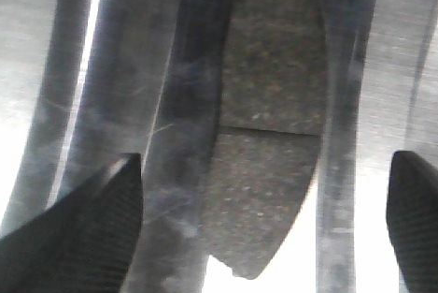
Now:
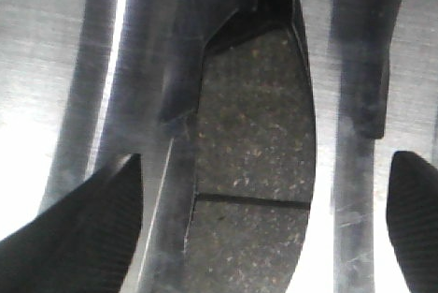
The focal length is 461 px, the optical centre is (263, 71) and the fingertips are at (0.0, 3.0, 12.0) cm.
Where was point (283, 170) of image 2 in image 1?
[300, 105]
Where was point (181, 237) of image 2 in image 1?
[198, 174]
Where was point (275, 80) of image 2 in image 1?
[298, 20]
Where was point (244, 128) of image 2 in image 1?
[266, 65]
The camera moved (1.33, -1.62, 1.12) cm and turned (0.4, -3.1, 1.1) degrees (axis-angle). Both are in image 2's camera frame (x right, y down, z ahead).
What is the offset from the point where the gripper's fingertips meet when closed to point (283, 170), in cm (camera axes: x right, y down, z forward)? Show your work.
Match in image 1: (300, 105)
Lens distortion: small
Without the rotation = (300, 105) rotated by (-0.4, 3.1, -1.1) degrees = (326, 107)
Shift in y = 107 - 170 = -63 px
Pixels from centre = 107 - 71 = 36 px
Depth = (focal length * move down - pixels from centre * move ahead) / shift = (461 * (-1.62) - 36 * 1.12) / (-63) = (-746.82 - 40.32) / (-63) = -787.14 / (-63) = 12.5 cm
Right of the camera = (x - centre x) * depth / focal length = (283 - 263) * 12.5 / 461 = 0.5 cm
Down from the camera = (y - centre y) * depth / focal length = (170 - 71) * 12.5 / 461 = 2.7 cm
From the fingertips = (right, down, depth) - fingertips = (0.5, 2.7, 12.5) - (0.0, 3.0, 12.0) = (0.5, -0.3, 0.5) cm
If I closed now, would that point be between the fingertips? maybe
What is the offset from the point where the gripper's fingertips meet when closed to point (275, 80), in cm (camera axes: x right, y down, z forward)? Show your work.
Match in image 1: (298, 20)
Lens distortion: small
Without the rotation = (298, 20) rotated by (-0.4, 3.1, -1.1) degrees = (322, 22)
Shift in y = 22 - 80 = -58 px
Pixels from centre = 22 - 71 = -49 px
Depth = (focal length * move down - pixels from centre * move ahead) / shift = (461 * (-1.62) - (-49) * 1.12) / (-58) = (-746.82 - (-54.88)) / (-58) = -691.94 / (-58) = 11.9 cm
Right of the camera = (x - centre x) * depth / focal length = (275 - 263) * 11.9 / 461 = 0.3 cm
Down from the camera = (y - centre y) * depth / focal length = (80 - 71) * 11.9 / 461 = 0.2 cm
From the fingertips = (right, down, depth) - fingertips = (0.3, 0.2, 11.9) - (0.0, 3.0, 12.0) = (0.3, -2.8, -0.1) cm
If I closed now, would that point be between the fingertips? no
